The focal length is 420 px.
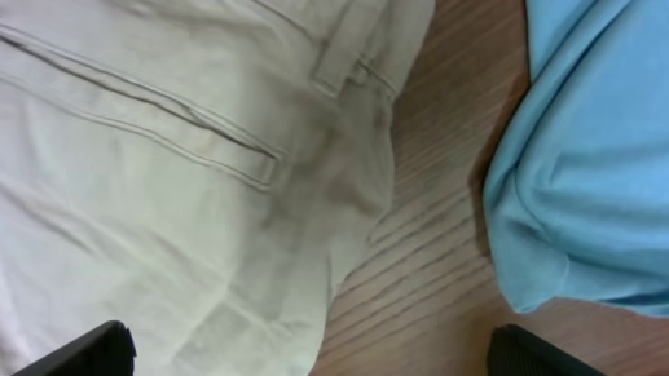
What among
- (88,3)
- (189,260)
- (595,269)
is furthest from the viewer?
(189,260)

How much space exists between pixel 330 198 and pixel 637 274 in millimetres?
154

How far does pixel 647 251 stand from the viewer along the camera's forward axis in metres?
0.210

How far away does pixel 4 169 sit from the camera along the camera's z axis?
0.213 m

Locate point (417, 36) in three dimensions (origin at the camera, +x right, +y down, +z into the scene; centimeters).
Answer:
(3.5, -6.5, 18.3)

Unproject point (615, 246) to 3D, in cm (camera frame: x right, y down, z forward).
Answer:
(13.4, 2.8, 20.7)

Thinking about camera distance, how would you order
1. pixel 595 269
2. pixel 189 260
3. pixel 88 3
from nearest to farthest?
pixel 88 3, pixel 595 269, pixel 189 260

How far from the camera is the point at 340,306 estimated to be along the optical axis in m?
0.247

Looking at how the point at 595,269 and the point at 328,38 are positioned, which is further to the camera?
the point at 595,269

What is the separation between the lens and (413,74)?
0.622 ft

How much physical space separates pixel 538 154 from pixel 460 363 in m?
0.147

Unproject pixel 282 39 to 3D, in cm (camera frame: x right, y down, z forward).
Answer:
(-2.3, -6.5, 18.4)

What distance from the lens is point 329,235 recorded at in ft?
0.743

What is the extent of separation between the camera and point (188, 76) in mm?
191

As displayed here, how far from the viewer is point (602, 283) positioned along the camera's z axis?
8.16 inches

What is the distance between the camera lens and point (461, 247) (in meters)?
0.228

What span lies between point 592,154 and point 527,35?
60 mm

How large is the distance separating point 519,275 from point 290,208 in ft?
0.383

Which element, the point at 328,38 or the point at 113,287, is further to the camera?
the point at 113,287

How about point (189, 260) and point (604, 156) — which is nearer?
point (604, 156)

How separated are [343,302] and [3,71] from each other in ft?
0.697

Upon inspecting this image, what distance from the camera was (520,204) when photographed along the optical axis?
19.6 centimetres

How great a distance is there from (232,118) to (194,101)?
0.019 metres
